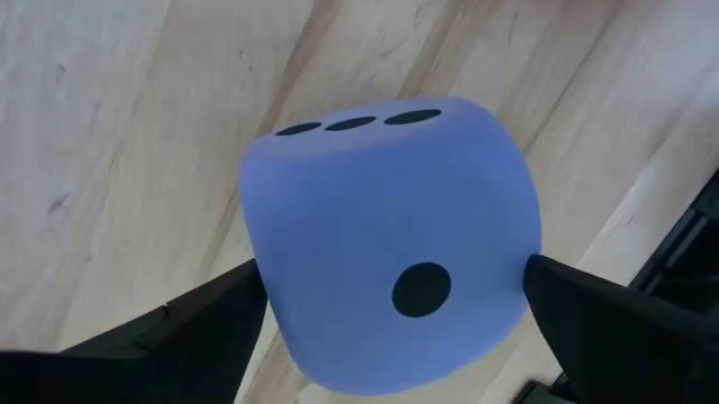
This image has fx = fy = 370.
Distance from the fingertips to the purple die: two centimetres.
